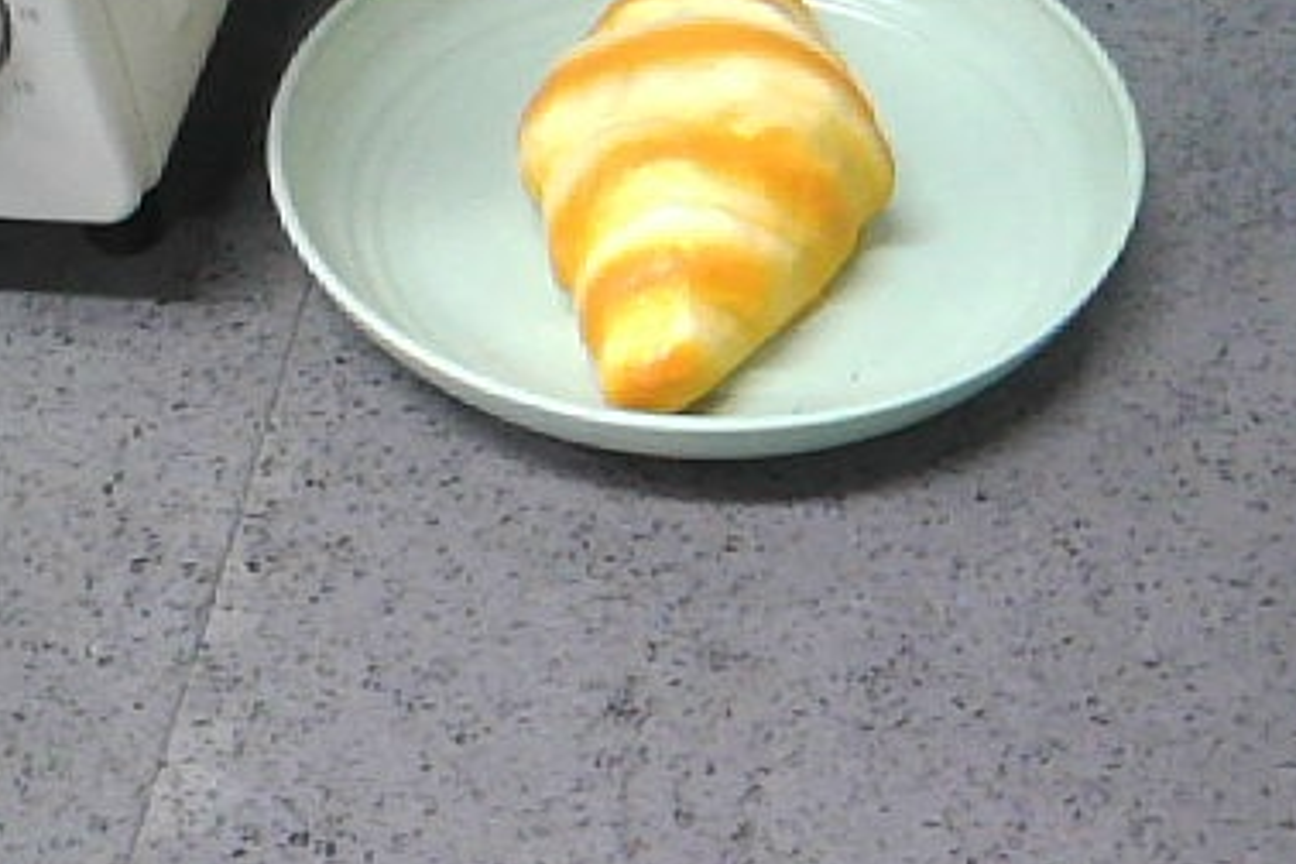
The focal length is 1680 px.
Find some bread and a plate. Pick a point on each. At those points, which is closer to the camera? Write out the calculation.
Bread: at (704, 152), depth ≈ 35.4 cm
Plate: at (1006, 114), depth ≈ 41.7 cm
Compare the depths: 35.4 < 41.7
Closer to the camera: bread
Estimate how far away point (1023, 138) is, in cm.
41.1
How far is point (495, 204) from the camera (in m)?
0.40
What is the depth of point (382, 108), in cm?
41.0
